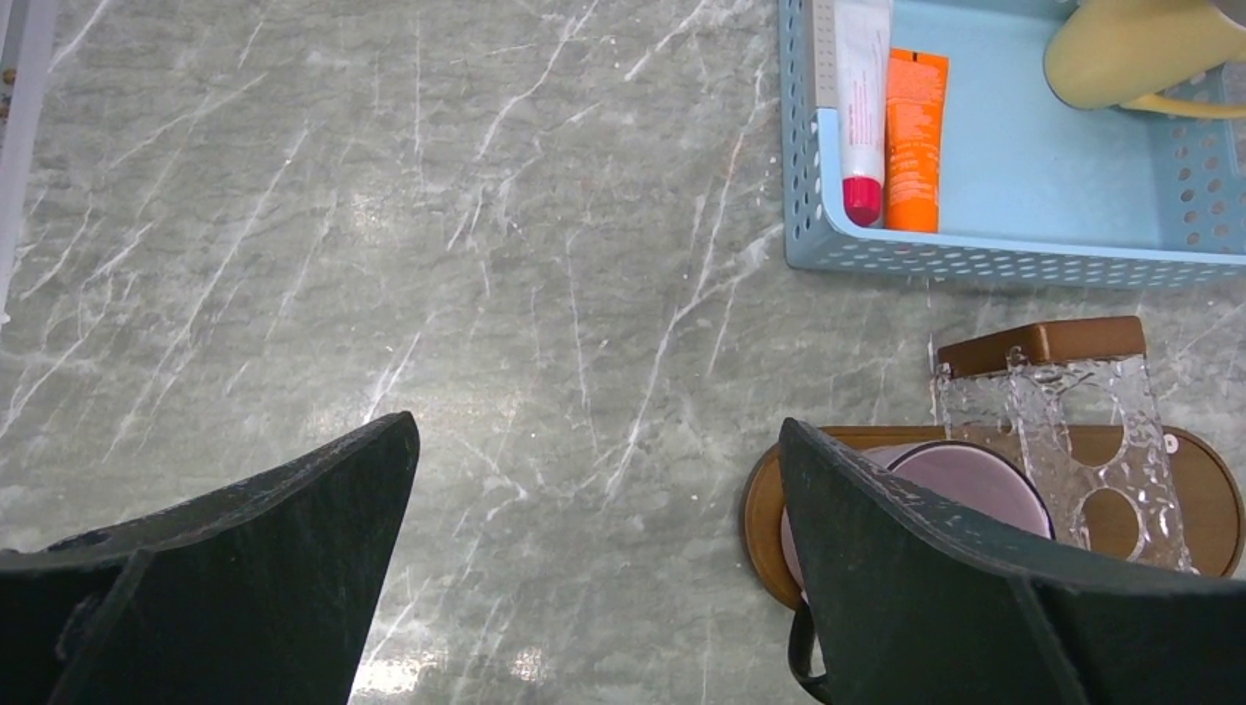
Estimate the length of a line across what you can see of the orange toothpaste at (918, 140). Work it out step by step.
Actual size ≈ 3.1 cm
Edge pixels: (886, 139), (940, 142)
Size in the image = sqrt((940 - 886)^2 + (142 - 139)^2) = 54 px
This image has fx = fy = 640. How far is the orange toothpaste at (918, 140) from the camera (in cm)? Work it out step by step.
Depth = focal length * actual size / size in the image = 640 * 3.1 / 54 = 36.7 cm
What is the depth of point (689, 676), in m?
0.337
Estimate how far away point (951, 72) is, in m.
0.419
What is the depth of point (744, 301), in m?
0.374
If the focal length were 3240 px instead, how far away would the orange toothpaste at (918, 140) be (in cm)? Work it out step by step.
Depth = focal length * actual size / size in the image = 3240 * 3.1 / 54 = 186.0 cm
